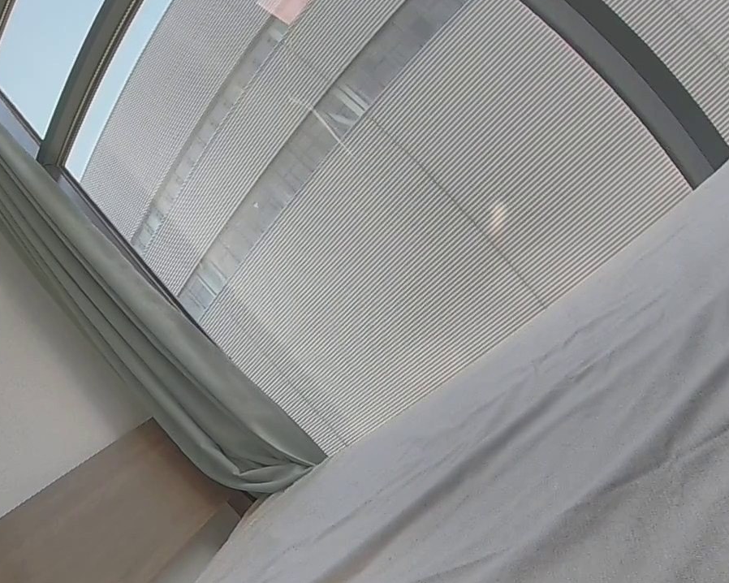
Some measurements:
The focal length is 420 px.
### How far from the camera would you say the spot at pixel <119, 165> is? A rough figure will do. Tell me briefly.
1.4 m or so.

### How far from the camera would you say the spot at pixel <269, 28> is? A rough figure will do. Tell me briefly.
1.2 m or so.

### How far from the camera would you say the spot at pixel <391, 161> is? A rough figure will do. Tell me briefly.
1.1 m or so.

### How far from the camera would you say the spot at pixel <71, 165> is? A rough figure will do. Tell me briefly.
1.5 m or so.

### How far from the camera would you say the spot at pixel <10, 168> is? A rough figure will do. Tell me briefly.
1.3 m or so.

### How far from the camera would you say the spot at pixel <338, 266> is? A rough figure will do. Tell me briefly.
1.2 m or so.

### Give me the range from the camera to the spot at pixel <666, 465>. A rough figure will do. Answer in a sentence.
That's 0.3 m.

